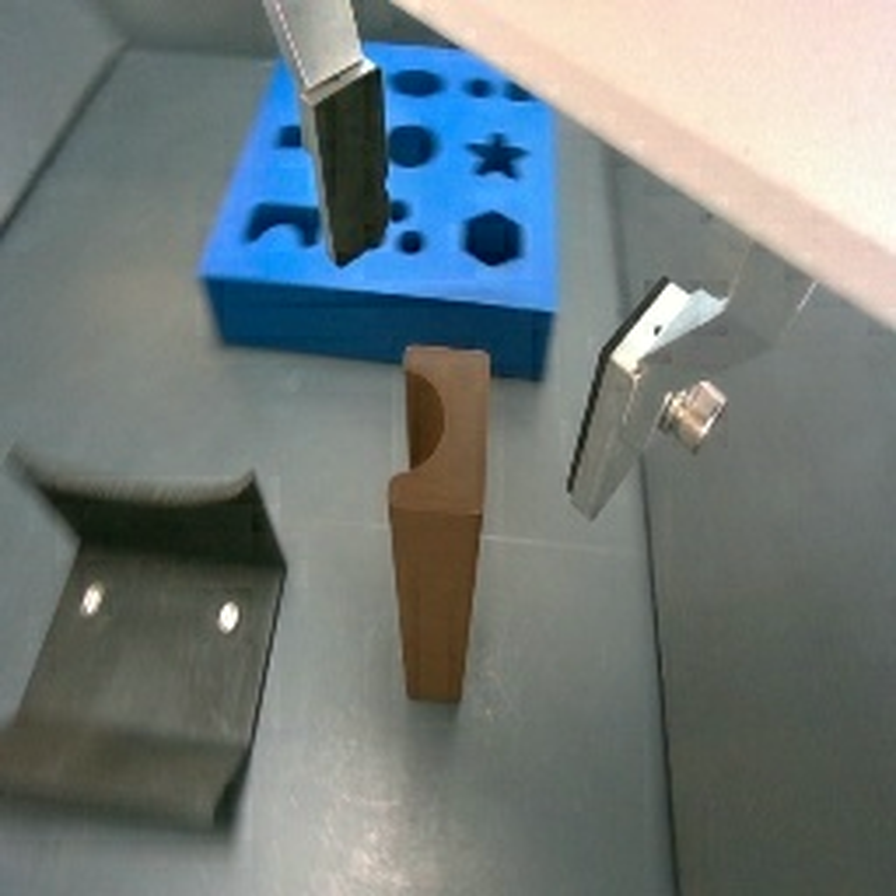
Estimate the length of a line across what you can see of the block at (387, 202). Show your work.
Real size: about 22.9 cm
Opposite edges: (369, 360), (405, 47)
Size in pixels = sqrt((405 - 369)^2 + (360 - 47)^2) = 315 px
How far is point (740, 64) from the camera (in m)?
0.07
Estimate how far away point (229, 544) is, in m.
0.29
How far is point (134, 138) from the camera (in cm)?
49.2
